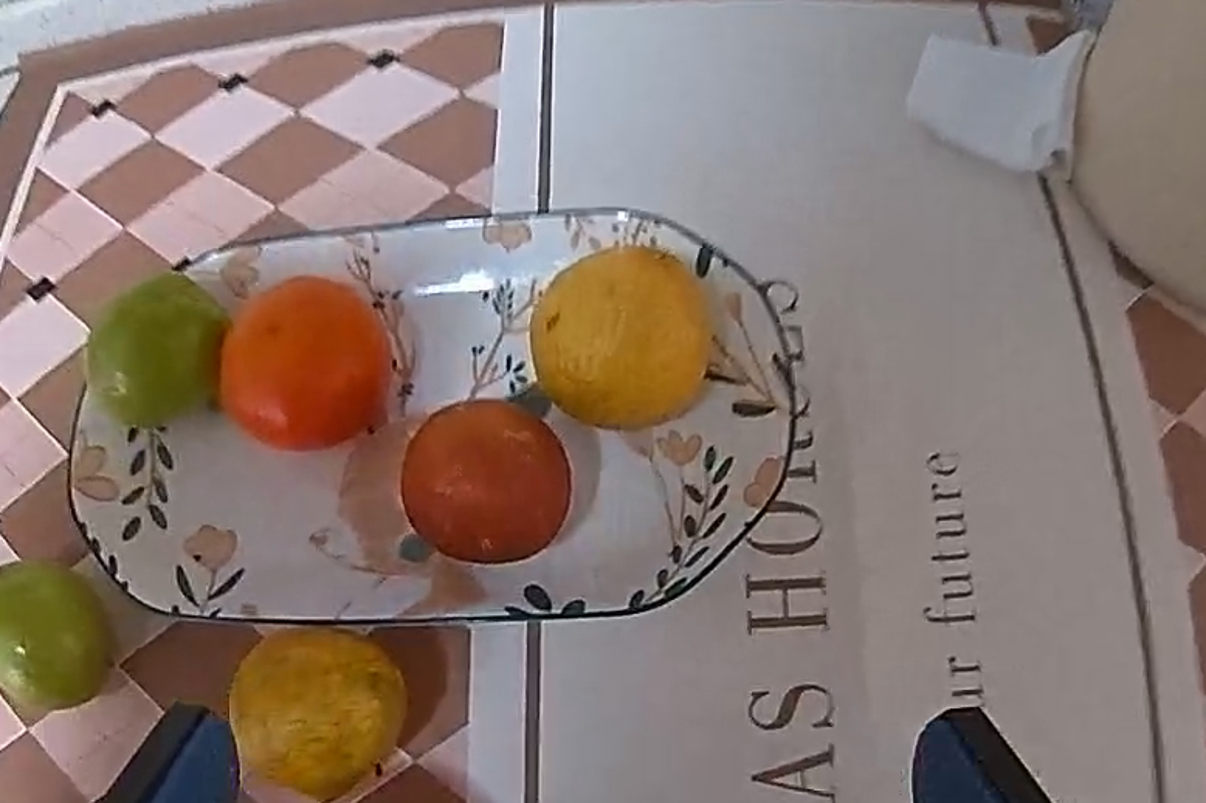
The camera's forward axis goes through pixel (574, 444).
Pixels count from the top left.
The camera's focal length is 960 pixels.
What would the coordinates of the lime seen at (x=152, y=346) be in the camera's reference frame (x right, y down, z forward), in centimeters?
(-15.4, -4.1, 32.7)
